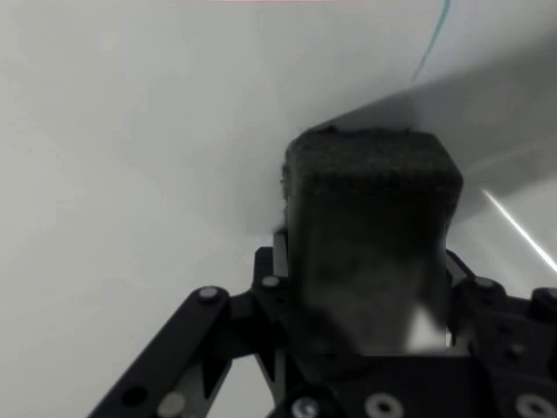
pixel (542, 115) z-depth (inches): 6
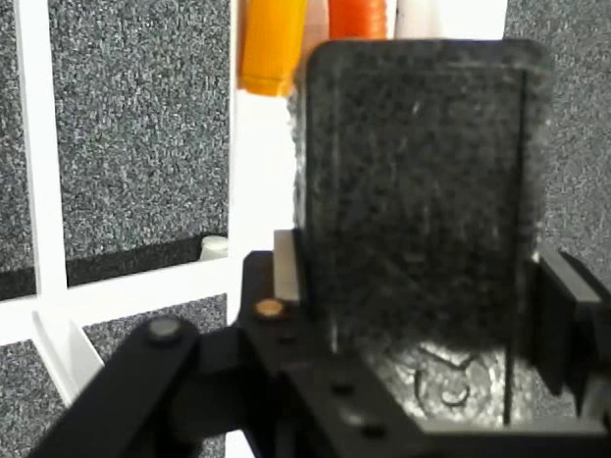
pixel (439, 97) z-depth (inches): 5
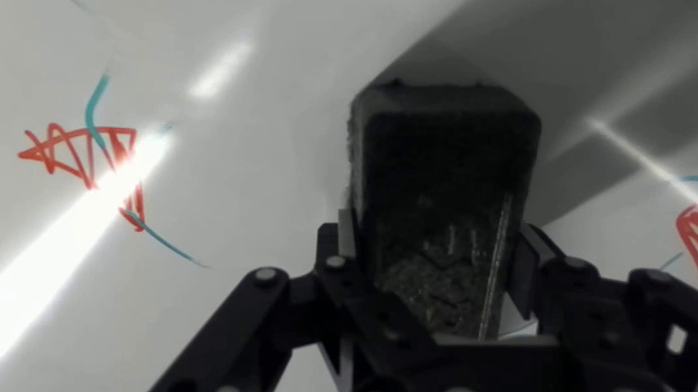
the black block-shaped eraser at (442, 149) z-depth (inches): 5
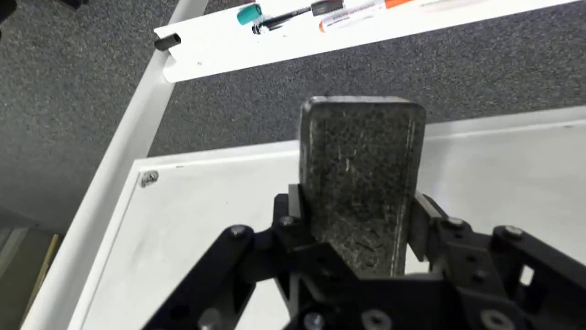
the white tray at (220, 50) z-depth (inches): 20
